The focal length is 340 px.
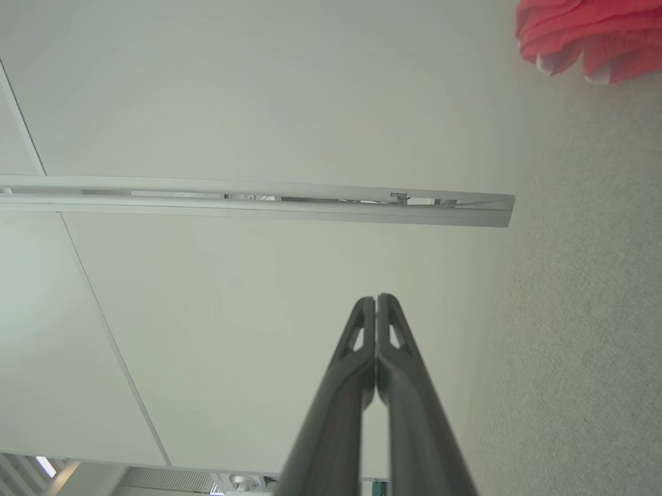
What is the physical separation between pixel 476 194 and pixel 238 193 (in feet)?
1.623

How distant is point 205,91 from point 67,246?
0.522 meters

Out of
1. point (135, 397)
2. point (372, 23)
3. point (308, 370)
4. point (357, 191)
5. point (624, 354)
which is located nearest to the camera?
point (624, 354)

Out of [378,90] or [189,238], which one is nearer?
[378,90]

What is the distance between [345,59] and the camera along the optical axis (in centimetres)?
63.0

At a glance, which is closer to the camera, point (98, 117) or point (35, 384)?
point (98, 117)

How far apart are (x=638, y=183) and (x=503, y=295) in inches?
7.70

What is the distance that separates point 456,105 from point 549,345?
0.520 metres

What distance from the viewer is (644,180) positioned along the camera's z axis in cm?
15.5

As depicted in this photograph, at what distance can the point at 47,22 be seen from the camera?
66.2 cm

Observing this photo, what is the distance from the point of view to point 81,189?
2.602ft

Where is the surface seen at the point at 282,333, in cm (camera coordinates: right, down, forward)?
(-12.4, 22.2, 87.5)

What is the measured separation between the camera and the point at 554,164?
250 millimetres

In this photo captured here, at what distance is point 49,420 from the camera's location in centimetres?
117.2

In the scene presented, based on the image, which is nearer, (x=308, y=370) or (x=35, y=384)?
(x=308, y=370)

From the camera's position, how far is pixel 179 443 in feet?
3.629

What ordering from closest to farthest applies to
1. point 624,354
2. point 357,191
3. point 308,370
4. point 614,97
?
point 624,354
point 614,97
point 357,191
point 308,370

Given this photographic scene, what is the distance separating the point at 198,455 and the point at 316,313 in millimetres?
721

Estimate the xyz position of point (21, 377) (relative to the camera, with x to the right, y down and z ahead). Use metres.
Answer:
(-0.959, 0.404, 1.105)

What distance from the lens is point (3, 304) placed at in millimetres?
985

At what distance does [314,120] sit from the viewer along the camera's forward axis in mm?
679

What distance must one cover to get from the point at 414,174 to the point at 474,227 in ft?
0.572

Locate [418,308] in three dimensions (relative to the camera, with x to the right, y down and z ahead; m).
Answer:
(0.210, 0.147, 0.786)
